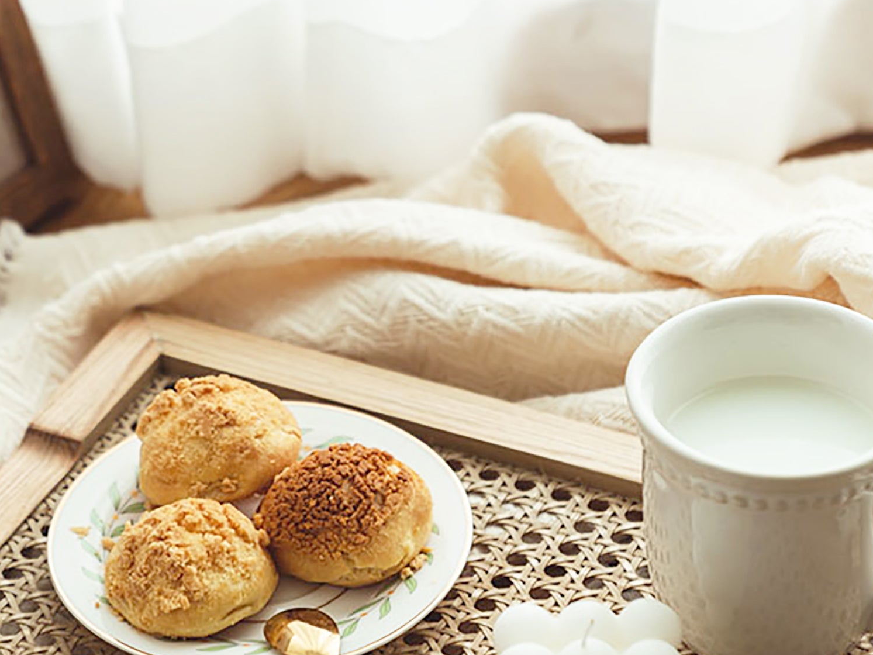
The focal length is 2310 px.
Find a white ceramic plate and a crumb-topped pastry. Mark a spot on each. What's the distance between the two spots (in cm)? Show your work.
White ceramic plate: at (245, 637), depth ≈ 82.0 cm
Crumb-topped pastry: at (347, 515), depth ≈ 81.9 cm
Difference in the image plane ≈ 5.6 cm
Depth difference = 82.0 - 81.9 = 0.1 cm
Total distance = √(difference in the image plane² + depth difference²) = √(5.6² + 0.1²) = 5.6 cm
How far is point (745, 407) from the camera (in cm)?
77.7
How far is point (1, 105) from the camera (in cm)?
109.7
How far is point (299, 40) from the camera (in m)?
1.083
